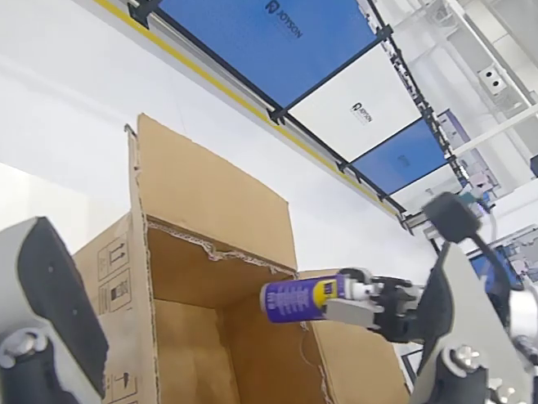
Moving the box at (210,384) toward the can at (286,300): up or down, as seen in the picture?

Up

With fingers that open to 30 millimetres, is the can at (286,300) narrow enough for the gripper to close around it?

No

